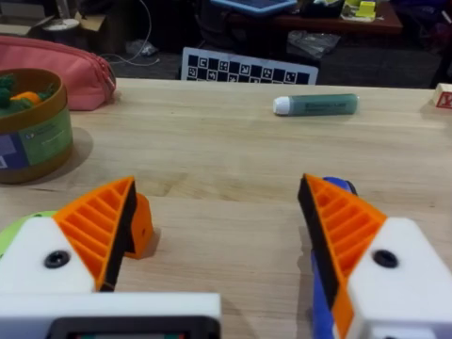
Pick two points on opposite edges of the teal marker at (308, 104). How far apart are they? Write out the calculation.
Real span: about 13.5 cm
Edges: (273, 104), (357, 104)
Span in the image = 357 - 273 = 84 px
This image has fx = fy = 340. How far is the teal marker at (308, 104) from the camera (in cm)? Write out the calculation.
Distance = focal length * real span / span in the image = 340 * 13.5 / 84 = 54.6 cm
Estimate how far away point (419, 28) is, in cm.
326.4
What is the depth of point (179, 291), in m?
0.313
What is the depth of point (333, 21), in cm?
128.9
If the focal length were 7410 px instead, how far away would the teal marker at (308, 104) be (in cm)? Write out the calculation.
Distance = focal length * real span / span in the image = 7410 * 13.5 / 84 = 1190.9 cm
